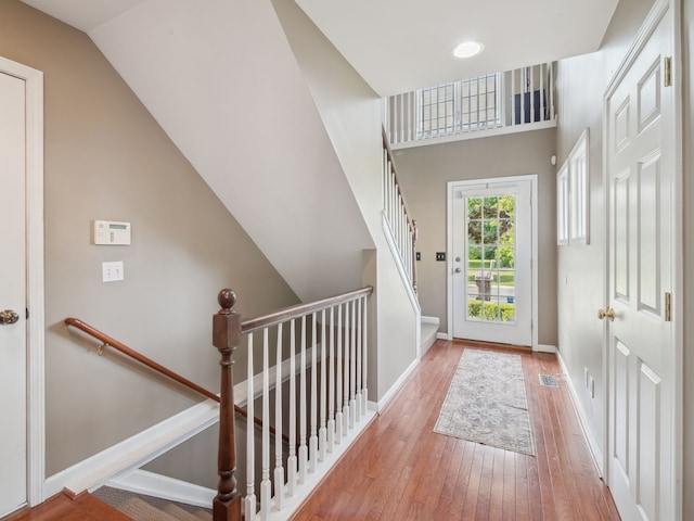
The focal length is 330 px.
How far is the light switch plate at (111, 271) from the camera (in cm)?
191.3
